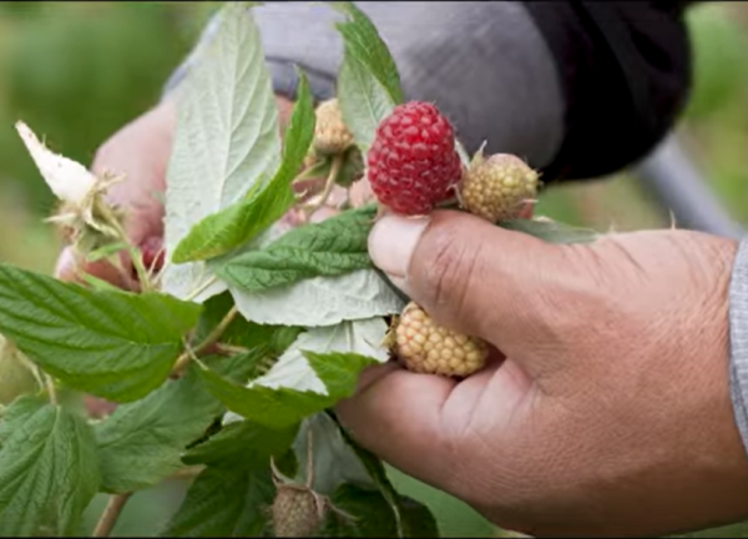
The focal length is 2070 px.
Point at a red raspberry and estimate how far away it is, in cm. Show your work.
Pixel: (413, 159)
Opposite edges: (407, 213), (419, 102)
Size in pixels = √((419 − 407)² + (213 − 102)²) = 112 px
Actual size ≈ 2.4 cm
Depth = focal length × actual size / size in pixels = 2070 × 2.4 / 112 = 44.4 cm
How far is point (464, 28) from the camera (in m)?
0.669
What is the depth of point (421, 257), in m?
0.455
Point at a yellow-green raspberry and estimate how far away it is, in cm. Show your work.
Pixel: (435, 346)
Opposite edges: (394, 328), (483, 366)
Size in pixels = √((483 − 394)² + (366 − 328)²) = 97 px
Actual size ≈ 2.2 cm
Depth = focal length × actual size / size in pixels = 2070 × 2.2 / 97 = 46.9 cm
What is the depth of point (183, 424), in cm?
47.0
